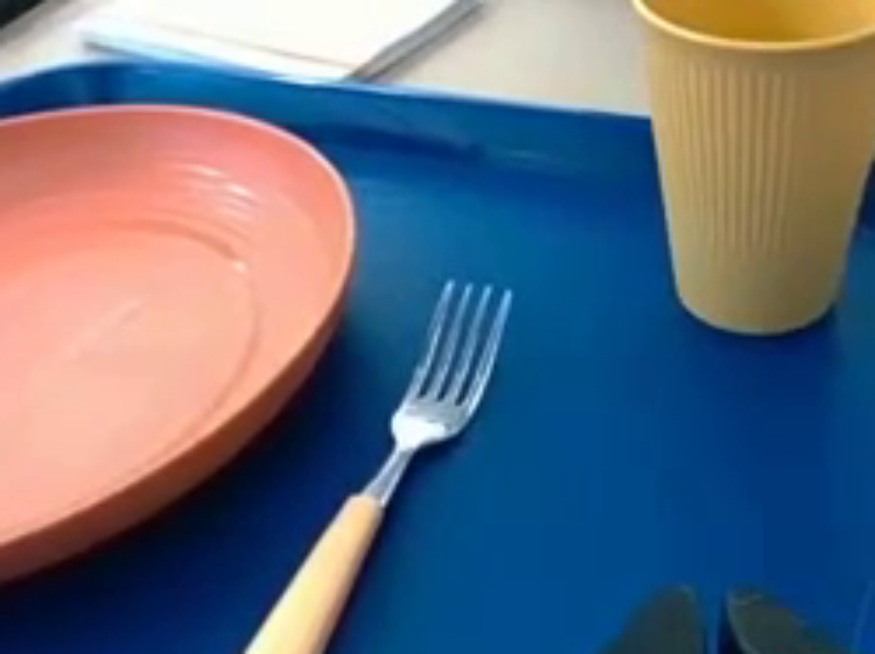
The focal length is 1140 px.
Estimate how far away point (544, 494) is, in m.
0.340
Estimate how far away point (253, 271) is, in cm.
42.1
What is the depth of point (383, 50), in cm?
57.4
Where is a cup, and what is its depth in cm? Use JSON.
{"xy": [771, 8], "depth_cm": 37.4}
